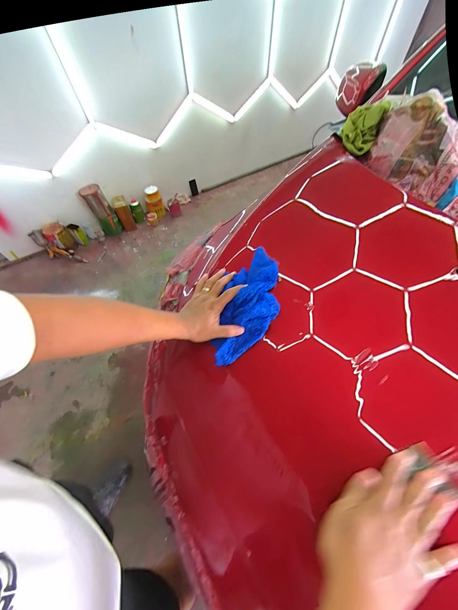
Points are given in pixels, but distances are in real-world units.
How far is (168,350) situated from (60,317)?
0.307m

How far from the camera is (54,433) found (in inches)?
48.70

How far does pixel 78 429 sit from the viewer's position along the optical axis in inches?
48.40

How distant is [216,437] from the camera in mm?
628

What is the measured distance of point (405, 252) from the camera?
139.8cm

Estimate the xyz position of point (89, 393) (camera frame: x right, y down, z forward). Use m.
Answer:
(-0.844, 0.535, 1.362)

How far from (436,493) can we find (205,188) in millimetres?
2849

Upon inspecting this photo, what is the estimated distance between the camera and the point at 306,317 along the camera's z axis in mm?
1503

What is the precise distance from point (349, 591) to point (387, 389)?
1588 millimetres

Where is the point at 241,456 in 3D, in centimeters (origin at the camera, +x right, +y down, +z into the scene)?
(3.4, 40.4, 59.8)

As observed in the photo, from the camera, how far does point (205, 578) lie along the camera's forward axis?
41.0cm

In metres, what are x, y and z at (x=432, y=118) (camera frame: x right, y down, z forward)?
(0.490, -0.451, 0.541)

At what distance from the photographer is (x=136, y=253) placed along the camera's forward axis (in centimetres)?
205.9

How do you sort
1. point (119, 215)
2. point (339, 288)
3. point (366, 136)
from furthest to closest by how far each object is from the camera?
point (119, 215)
point (339, 288)
point (366, 136)

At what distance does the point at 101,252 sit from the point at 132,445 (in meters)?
1.732

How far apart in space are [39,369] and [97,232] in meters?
1.442

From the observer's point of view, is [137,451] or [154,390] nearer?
[154,390]

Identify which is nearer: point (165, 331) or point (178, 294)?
point (165, 331)

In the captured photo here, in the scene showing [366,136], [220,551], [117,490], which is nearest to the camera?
[220,551]

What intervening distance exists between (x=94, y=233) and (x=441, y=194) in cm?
261.2

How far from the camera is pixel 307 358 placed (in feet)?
4.811

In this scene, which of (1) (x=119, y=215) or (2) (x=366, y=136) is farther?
(1) (x=119, y=215)

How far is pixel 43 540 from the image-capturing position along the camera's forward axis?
0.211 metres
